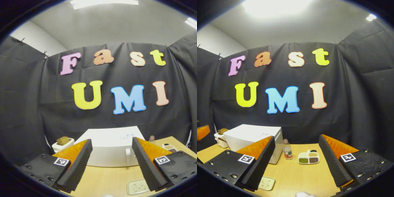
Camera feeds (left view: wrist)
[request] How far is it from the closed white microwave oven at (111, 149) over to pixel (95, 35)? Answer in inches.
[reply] 110.2
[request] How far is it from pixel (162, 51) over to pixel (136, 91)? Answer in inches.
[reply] 34.5
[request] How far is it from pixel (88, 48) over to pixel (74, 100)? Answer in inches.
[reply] 32.4
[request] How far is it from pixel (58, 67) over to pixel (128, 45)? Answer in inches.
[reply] 40.2
